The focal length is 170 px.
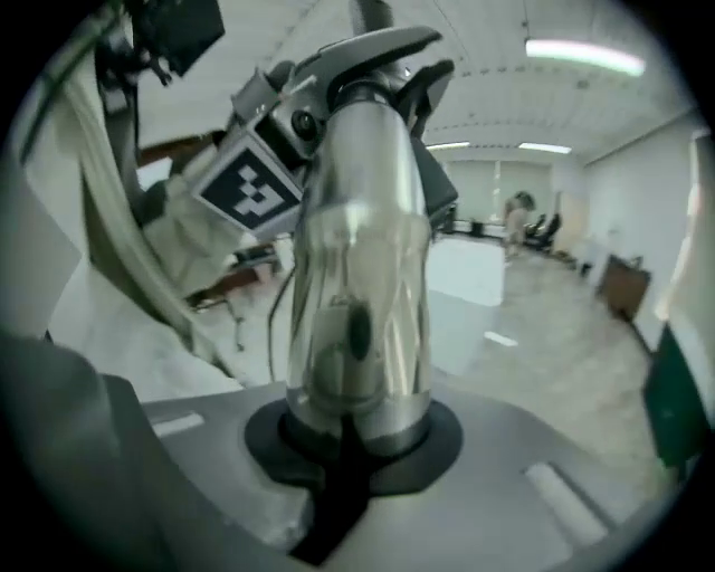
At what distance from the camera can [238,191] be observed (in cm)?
7.3

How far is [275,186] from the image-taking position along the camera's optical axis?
2.99 inches

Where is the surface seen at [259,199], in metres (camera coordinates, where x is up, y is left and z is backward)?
(0.048, 0.056, -0.081)

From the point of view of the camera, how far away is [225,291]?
7.088 feet

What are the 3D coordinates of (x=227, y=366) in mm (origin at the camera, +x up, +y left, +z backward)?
(-639, 1029, -1039)

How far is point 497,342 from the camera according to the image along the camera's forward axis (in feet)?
3.631

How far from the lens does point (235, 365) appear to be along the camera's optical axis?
105.6 centimetres

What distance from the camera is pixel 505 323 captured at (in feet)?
4.193

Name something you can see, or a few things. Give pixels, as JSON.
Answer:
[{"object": "nozzle fitting", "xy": [372, 16]}, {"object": "wand", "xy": [360, 256]}]

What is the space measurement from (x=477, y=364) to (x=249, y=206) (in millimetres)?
1400

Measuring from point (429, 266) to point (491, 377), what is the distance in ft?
2.873

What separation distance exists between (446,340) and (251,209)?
3.458 feet

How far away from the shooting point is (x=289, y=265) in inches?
109.38

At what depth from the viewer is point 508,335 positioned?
1.141 metres
